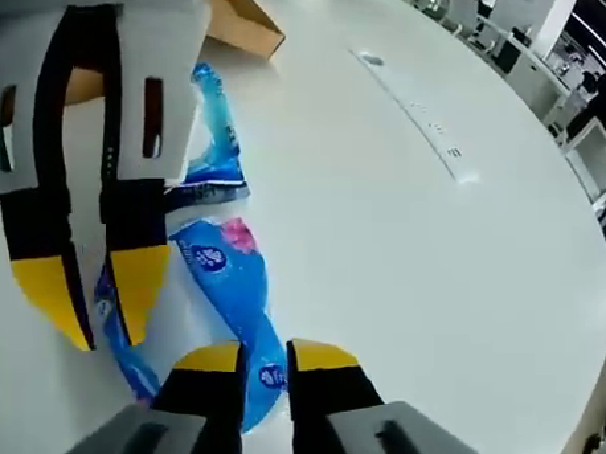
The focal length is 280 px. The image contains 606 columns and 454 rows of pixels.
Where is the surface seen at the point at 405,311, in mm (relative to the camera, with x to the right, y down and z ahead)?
(83, 67, 205)

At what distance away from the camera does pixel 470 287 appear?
22.8cm

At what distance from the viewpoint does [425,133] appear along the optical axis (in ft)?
1.057

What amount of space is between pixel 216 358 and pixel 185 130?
82 mm

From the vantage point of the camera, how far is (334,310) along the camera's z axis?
19.4 centimetres

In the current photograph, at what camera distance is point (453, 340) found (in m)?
0.200

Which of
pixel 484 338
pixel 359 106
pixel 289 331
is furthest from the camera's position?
pixel 359 106

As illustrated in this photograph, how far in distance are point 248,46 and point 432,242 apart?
29.8cm

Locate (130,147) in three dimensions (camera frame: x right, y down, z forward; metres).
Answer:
(-0.055, -0.026, 0.074)

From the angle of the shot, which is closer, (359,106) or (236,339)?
(236,339)

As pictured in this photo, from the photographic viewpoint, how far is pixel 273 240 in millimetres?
210

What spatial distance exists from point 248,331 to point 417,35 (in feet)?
2.537

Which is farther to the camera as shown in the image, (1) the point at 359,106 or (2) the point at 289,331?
(1) the point at 359,106

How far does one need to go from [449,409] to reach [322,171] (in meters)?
0.242

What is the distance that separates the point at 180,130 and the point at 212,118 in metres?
0.141

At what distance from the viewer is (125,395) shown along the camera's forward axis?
0.132m

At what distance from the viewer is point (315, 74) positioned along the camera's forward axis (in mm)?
334

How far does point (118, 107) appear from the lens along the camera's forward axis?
2.72 inches

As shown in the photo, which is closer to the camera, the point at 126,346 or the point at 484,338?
the point at 126,346

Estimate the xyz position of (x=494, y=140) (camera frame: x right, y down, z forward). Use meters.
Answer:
(0.326, -0.138, 0.371)

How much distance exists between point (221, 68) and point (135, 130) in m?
0.295

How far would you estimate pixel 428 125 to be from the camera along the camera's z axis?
333mm

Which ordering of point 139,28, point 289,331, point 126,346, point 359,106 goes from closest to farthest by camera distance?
point 139,28 → point 126,346 → point 289,331 → point 359,106
